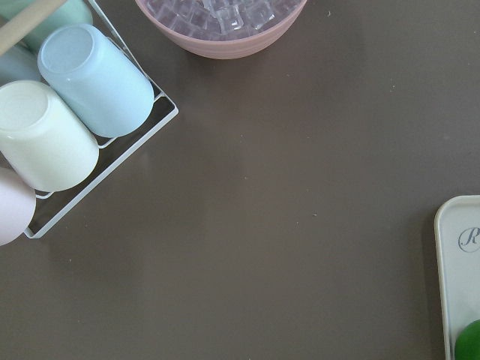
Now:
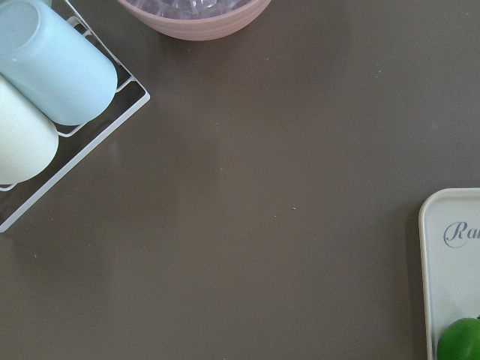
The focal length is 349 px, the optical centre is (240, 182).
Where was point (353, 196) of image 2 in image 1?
[371, 203]
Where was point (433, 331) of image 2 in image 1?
[451, 332]
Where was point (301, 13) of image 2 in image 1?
[318, 32]
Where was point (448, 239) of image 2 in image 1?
[462, 244]
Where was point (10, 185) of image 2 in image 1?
[48, 193]
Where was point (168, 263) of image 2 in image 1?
[196, 267]
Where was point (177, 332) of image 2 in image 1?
[205, 333]
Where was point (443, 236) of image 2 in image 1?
[458, 241]
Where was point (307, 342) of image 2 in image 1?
[329, 343]
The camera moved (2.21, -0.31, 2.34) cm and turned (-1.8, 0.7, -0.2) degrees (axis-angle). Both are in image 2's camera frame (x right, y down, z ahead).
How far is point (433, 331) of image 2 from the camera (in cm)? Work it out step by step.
Match in image 1: (451, 332)
Lens distortion: small
With the camera's turn undone = (451, 332) rotated by (1.8, -0.7, 0.2) degrees = (442, 319)
Parallax in y = 319 - 331 = -12 px
Pixels from centre = 319 - 182 = 137 px
Depth = (focal length * move down - pixels from centre * move ahead) / parallax = (349 * (-0.31) - 137 * 2.34) / (-12) = (-108.19 - 320.58) / (-12) = -428.77 / (-12) = 35.7 cm
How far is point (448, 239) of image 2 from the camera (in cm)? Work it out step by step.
Match in image 1: (462, 244)
Lens distortion: small
With the camera's turn undone = (462, 244) rotated by (1.8, -0.7, 0.2) degrees = (455, 233)
Parallax in x = 455 - 448 = 7 px, too small to triangulate
Depth: about 37.2 cm
